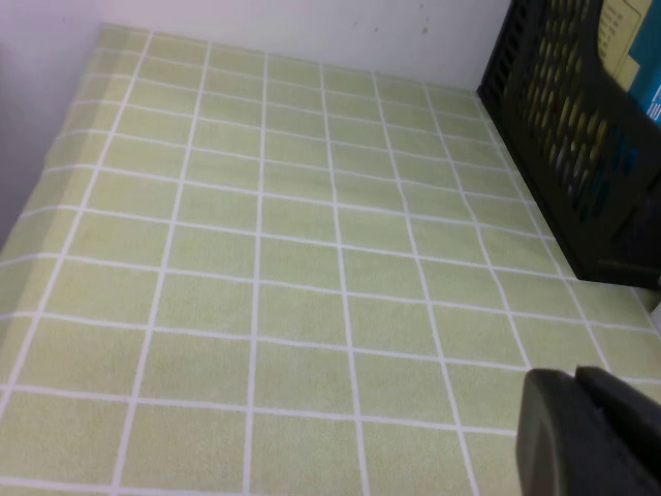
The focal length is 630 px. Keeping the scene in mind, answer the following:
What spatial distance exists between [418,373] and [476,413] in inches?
1.26

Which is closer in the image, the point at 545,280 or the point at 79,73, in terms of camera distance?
the point at 545,280

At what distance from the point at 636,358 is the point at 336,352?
17.6 cm

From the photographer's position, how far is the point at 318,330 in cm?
31.0

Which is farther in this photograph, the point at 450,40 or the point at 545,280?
the point at 450,40

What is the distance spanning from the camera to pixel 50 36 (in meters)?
0.519

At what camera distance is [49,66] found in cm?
53.4

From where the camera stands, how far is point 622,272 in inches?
15.54

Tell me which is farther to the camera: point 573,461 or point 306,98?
point 306,98

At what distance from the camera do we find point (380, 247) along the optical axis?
37.3cm

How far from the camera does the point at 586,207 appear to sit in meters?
0.403

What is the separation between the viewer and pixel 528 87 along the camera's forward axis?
0.494 meters

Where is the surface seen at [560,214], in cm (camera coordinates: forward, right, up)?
(42.9, 15.5, 2.7)

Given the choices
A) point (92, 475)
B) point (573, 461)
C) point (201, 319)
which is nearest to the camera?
point (573, 461)

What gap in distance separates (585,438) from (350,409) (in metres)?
0.198

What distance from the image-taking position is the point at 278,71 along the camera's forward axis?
523 millimetres

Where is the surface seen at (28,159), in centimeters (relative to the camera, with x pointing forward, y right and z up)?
(59.0, -28.3, 8.8)

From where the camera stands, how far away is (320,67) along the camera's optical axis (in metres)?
0.550

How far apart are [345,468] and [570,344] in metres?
0.160

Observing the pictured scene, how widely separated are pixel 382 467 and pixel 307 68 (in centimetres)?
37.7

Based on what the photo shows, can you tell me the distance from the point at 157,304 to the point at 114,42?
28.5 centimetres

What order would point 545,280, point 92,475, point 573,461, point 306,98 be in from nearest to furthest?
point 573,461 → point 92,475 → point 545,280 → point 306,98

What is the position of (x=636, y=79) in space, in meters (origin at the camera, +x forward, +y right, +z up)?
(0.375, 0.180, 0.104)
